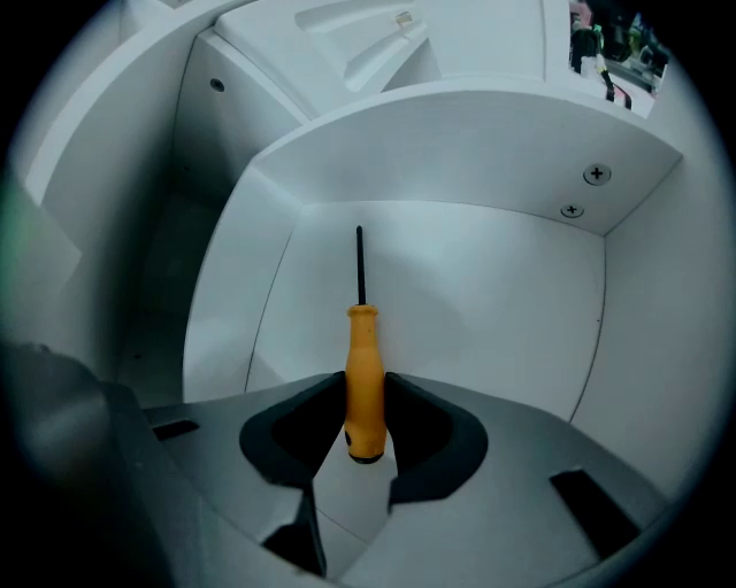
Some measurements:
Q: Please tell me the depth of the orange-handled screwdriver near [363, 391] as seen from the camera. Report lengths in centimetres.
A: The depth is 9.7 centimetres.
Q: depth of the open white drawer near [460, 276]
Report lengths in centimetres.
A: Somewhere near 10.6 centimetres.
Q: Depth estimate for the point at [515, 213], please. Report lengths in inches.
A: About 3.6 inches.
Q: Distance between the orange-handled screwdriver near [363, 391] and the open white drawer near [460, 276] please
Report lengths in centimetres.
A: Best guess: 9.5 centimetres.
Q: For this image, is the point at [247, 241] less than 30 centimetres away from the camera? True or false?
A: True.
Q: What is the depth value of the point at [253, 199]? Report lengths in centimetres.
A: Approximately 15.1 centimetres.
